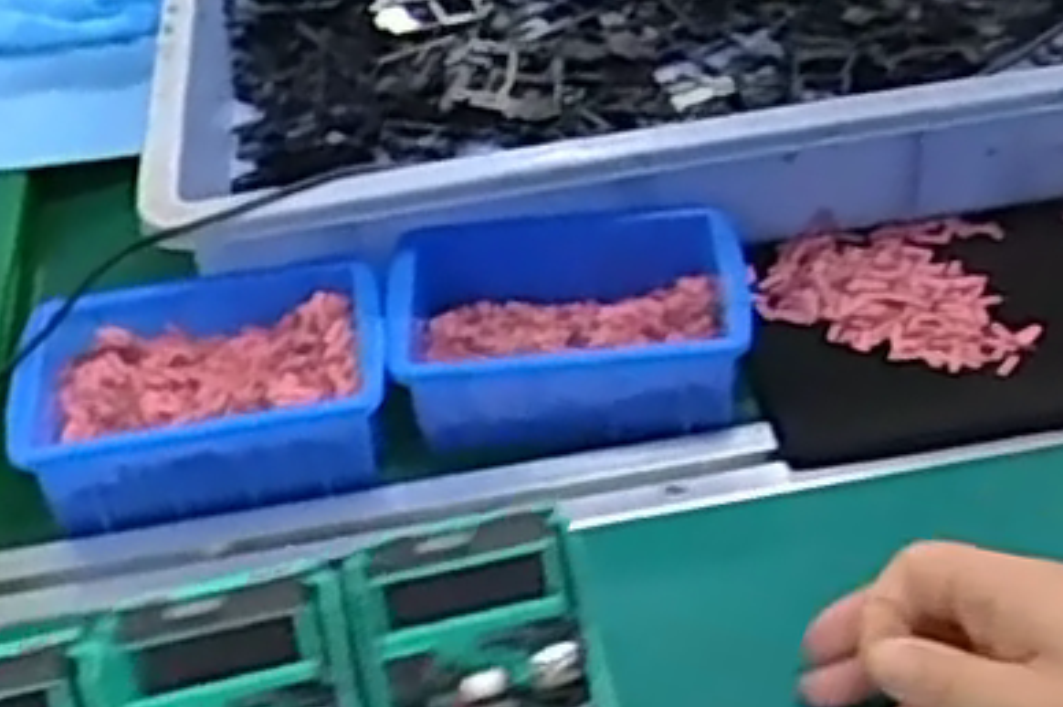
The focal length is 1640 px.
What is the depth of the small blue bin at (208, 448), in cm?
69.3
